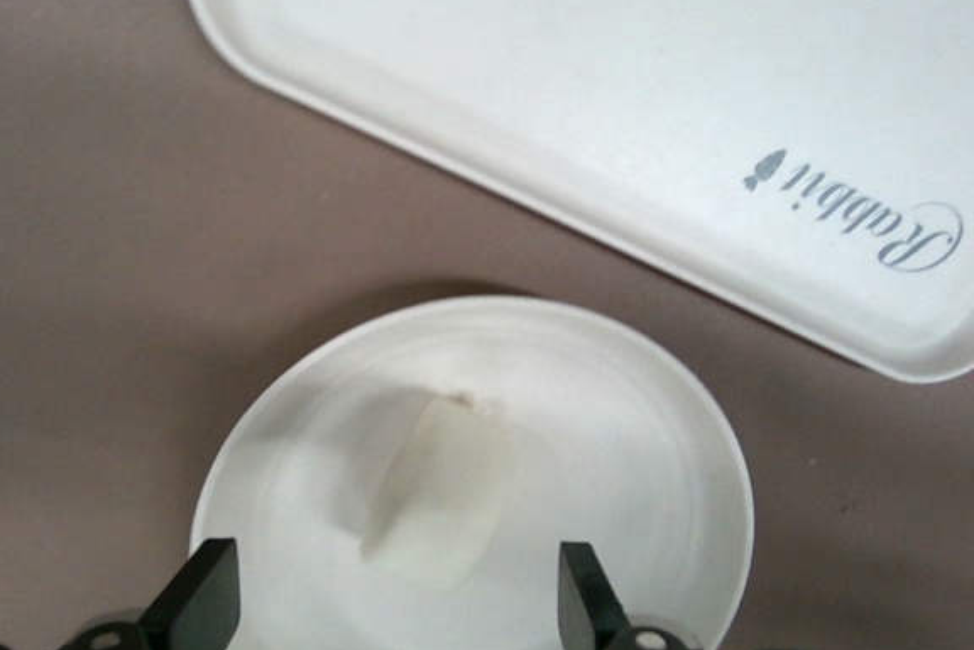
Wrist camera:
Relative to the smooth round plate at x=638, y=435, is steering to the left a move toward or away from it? Away from
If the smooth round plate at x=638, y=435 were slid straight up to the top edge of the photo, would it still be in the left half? No
